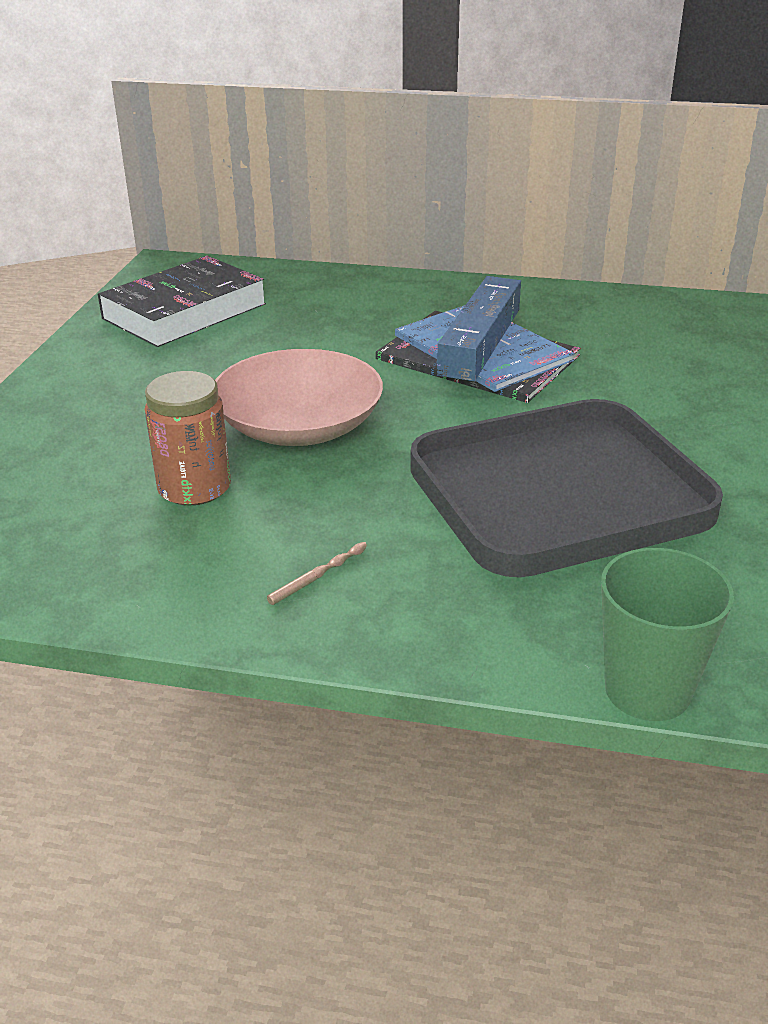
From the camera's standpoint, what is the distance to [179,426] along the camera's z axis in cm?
96.3

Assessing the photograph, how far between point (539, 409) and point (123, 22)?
275.6 centimetres

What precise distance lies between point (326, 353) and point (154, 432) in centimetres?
27.8

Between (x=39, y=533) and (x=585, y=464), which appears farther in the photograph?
(x=585, y=464)

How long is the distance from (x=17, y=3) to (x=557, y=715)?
3.129 m

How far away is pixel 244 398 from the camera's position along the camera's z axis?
116.1 cm

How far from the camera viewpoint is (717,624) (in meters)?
0.726

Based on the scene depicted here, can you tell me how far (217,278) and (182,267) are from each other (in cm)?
6.5

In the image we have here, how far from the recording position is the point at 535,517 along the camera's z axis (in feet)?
3.262

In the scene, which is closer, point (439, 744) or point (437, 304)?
point (437, 304)

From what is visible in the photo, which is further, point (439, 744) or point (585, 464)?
point (439, 744)

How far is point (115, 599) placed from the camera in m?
0.906

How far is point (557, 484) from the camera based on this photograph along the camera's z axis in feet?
3.411

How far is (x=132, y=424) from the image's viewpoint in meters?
1.149

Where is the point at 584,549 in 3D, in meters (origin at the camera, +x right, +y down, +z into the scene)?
(0.176, 0.033, 0.933)

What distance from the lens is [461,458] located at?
3.545 feet

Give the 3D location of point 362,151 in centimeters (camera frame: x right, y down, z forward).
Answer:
(-2.9, -48.3, 142.3)
